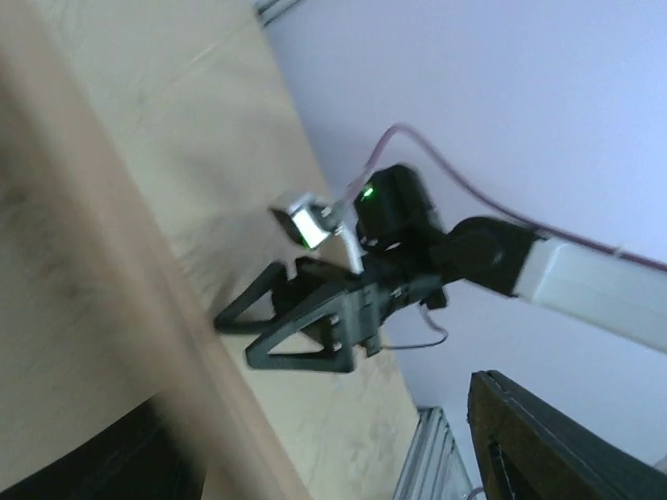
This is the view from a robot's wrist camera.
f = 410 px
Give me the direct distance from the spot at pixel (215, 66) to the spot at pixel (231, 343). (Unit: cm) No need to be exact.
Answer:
Somewhere around 31 cm.
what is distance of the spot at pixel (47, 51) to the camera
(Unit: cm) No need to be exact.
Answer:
I'd say 28 cm.
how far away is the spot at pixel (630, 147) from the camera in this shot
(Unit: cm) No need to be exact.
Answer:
About 52 cm.
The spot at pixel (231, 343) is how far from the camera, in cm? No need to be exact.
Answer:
It's 34 cm away.
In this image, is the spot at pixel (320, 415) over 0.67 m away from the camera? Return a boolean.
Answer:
false
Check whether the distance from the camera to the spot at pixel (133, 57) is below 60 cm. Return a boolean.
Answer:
true
